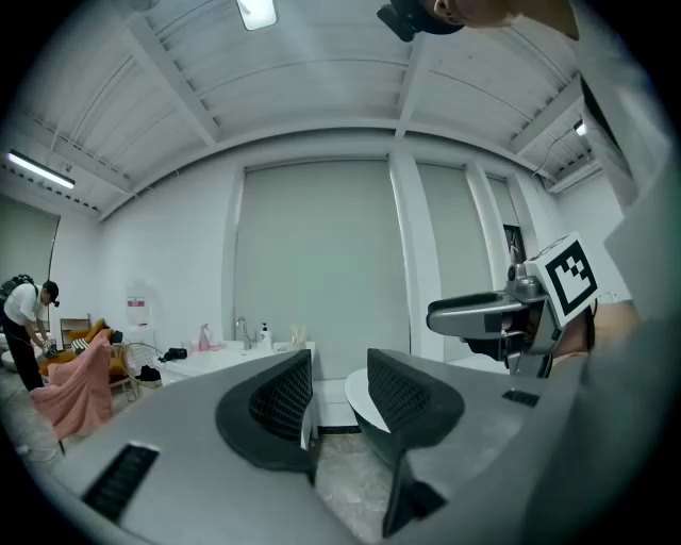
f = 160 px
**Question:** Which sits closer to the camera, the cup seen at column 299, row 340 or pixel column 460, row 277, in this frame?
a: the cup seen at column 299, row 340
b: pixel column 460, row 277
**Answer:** a

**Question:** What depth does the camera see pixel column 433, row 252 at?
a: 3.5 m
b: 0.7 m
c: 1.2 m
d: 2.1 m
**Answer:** c

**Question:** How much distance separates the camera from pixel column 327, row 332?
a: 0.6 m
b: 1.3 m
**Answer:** b

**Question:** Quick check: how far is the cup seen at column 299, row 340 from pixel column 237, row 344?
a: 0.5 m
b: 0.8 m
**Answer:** a

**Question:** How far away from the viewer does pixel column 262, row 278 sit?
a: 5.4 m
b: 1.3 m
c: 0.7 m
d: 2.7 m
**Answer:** b

